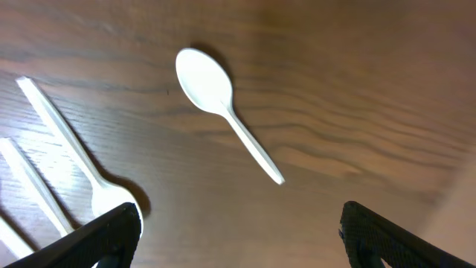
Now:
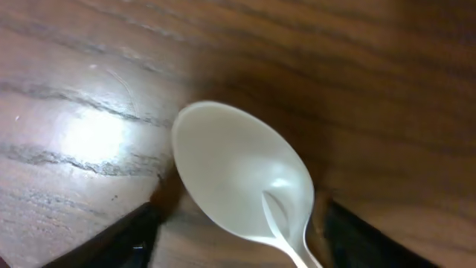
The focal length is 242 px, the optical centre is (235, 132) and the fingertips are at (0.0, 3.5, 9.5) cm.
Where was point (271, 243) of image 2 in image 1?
[217, 113]
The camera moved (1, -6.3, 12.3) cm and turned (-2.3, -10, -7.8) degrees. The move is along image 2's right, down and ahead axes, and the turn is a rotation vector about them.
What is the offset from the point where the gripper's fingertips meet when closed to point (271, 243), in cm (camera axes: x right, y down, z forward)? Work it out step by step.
Same point in image 1: (217, 113)
Lens distortion: small
Without the rotation = (217, 113) rotated by (2.3, 10, 7.8) degrees = (263, 104)
Shift in y = 104 - 243 = -139 px
Pixels from centre = 104 - 132 = -28 px
Depth = (focal length · move down - pixels from centre · move ahead) / shift = (242 · (-6.3) - (-28) · 12.3) / (-139) = (-1524.6 - (-344.4)) / (-139) = -1180.2 / (-139) = 8.5 cm
Right of the camera = (x - centre x) · depth / focal length = (271 - 235) · 8.5 / 242 = 1.3 cm
Down from the camera = (y - centre y) · depth / focal length = (243 - 132) · 8.5 / 242 = 3.9 cm
Offset = (right, down, depth) - fingertips = (1.3, 3.9, 8.5) - (0.0, 3.5, 9.5) = (1.3, 0.4, -1.0) cm
Would closing now pinch that exact spot? yes
